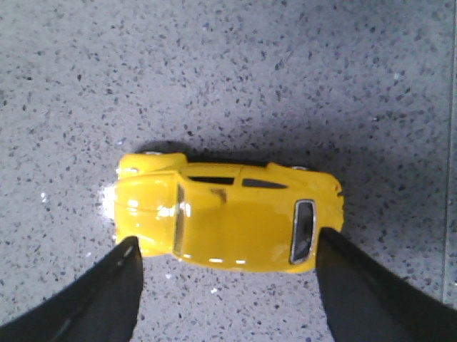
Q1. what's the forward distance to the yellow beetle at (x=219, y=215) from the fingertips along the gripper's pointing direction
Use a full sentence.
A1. Projected onto the approach axis, the distance from the fingertips to the yellow beetle at (x=219, y=215) comes to 23 mm.

